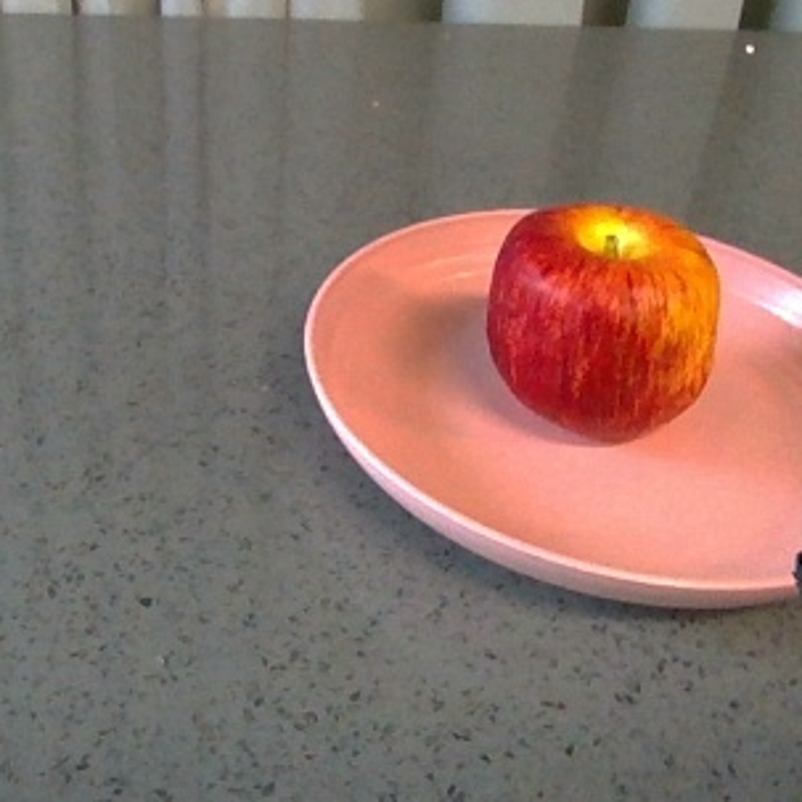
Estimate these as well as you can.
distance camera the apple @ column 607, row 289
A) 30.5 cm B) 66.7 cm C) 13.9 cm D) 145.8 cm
A
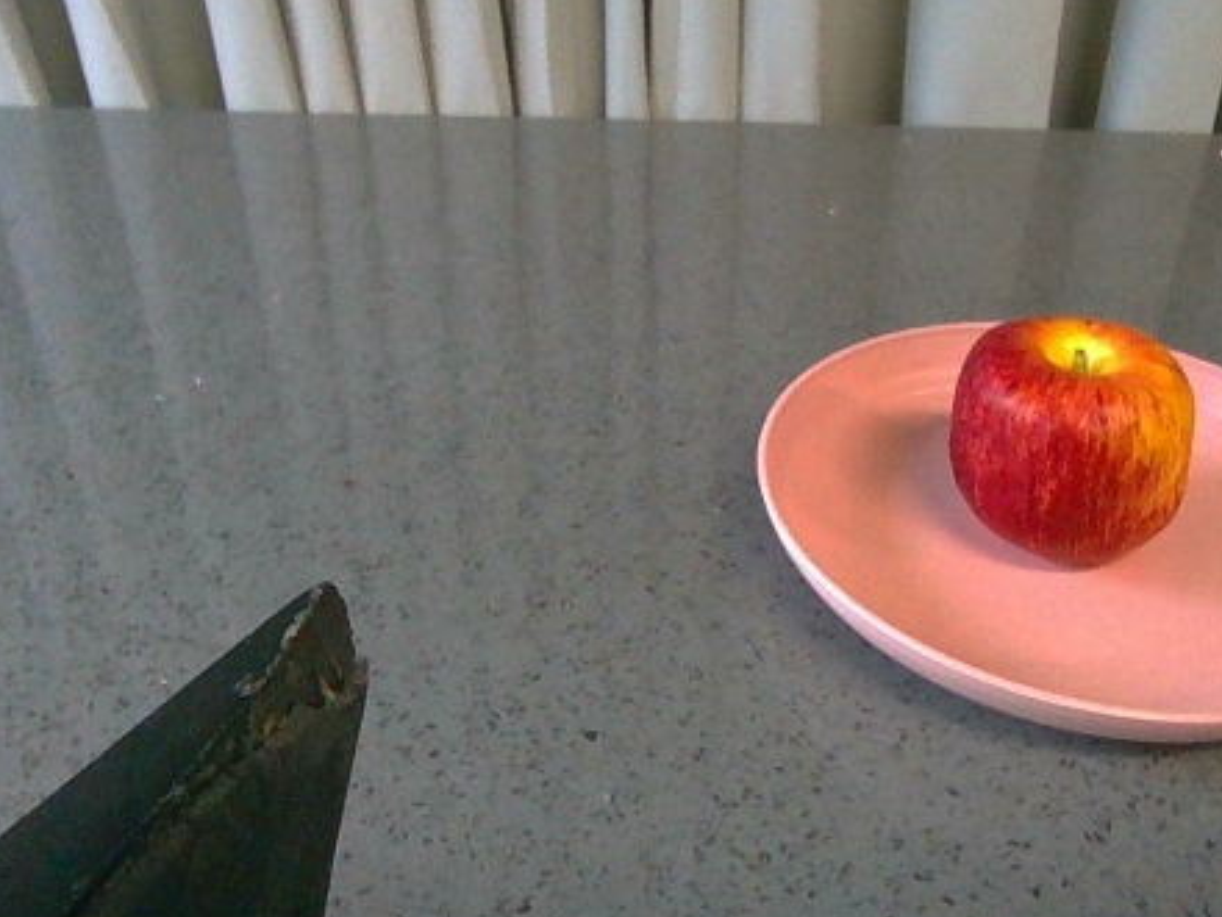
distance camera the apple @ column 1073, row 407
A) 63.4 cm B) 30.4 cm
B
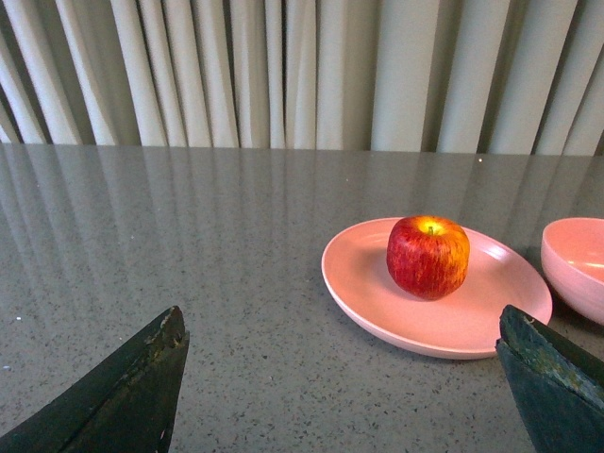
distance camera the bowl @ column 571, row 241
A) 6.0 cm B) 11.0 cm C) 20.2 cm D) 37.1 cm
D
